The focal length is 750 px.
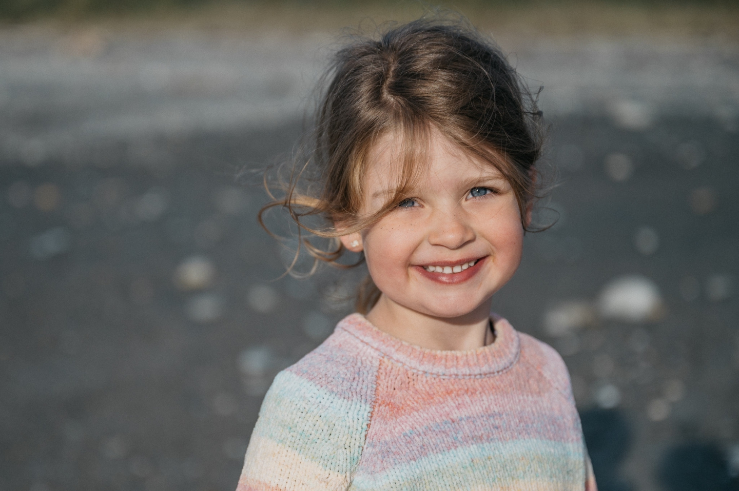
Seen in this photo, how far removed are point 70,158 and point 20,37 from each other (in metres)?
3.82

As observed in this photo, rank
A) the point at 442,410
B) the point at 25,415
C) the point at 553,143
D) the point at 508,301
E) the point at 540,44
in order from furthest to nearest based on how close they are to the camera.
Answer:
the point at 540,44 > the point at 508,301 > the point at 25,415 > the point at 553,143 > the point at 442,410

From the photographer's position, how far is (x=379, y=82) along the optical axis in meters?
1.47

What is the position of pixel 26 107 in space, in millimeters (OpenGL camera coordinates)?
(-2763, 1114, -6027)

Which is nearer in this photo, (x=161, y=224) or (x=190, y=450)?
(x=190, y=450)

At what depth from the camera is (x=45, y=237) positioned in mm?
3822

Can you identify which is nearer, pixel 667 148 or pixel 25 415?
pixel 25 415

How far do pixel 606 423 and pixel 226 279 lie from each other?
5.81ft

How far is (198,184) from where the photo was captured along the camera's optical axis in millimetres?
4426

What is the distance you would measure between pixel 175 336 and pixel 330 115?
5.63 feet

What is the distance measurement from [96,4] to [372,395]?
27.6ft

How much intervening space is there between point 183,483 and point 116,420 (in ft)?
1.27

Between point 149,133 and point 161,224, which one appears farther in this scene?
point 149,133

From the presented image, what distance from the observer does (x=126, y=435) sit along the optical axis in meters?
2.48

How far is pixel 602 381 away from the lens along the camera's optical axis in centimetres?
270

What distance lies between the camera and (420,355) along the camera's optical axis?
145 cm

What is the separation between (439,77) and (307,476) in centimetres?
77

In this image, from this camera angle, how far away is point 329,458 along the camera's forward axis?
1.28 metres

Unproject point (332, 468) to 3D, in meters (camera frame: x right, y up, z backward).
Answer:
(-0.06, -0.38, -1.28)

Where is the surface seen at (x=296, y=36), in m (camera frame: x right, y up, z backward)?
(-0.75, 2.15, -7.66)

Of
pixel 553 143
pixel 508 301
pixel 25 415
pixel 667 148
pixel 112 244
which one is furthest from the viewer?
pixel 667 148

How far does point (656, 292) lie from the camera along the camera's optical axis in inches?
124

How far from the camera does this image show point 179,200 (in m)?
4.25
